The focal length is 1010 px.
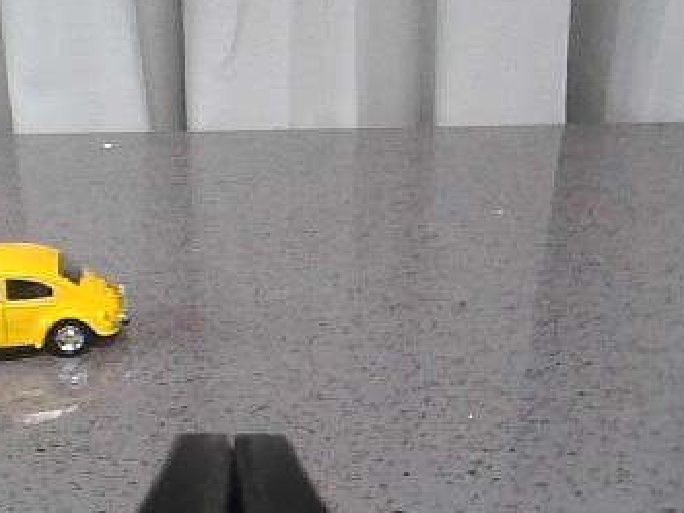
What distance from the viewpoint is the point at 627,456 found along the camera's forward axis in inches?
14.11

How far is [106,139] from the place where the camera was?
2.368ft

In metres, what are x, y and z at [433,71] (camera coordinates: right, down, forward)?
(0.066, -0.135, 0.755)

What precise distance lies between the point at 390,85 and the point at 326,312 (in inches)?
13.31

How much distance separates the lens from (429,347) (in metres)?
0.430

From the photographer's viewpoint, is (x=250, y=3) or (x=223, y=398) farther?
(x=250, y=3)

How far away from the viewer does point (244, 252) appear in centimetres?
52.4

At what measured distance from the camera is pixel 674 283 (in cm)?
50.0

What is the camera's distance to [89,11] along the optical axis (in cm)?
70.7

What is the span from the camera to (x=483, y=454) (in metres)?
0.355

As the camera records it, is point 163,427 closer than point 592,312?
Yes

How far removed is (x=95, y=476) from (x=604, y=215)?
1.163 feet

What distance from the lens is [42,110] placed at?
73.7 cm

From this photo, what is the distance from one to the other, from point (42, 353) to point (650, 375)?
245 mm

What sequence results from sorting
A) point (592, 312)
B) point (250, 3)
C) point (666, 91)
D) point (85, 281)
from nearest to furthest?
point (85, 281)
point (592, 312)
point (250, 3)
point (666, 91)

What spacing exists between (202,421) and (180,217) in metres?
0.224

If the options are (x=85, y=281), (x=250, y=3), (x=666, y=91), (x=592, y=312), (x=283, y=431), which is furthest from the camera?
(x=666, y=91)

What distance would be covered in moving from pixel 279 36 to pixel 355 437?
1.391ft

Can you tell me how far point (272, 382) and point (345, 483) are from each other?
0.073 meters

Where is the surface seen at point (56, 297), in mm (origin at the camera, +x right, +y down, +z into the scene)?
(-117, 17, 406)

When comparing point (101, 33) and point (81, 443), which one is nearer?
point (81, 443)

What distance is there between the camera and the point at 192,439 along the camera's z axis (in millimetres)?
110

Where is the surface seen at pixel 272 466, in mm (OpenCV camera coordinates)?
(-7, 22, 104)
